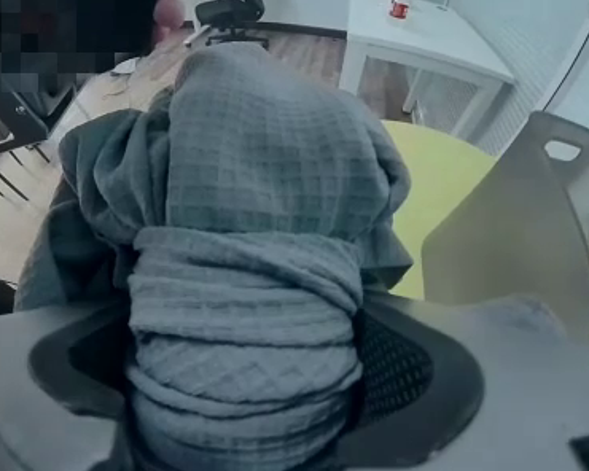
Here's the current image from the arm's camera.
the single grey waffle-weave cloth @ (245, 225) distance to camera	8 centimeters
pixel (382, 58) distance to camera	65 centimeters
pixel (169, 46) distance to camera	180 centimeters
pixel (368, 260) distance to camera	11 centimeters
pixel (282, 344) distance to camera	8 centimeters
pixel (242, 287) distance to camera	8 centimeters
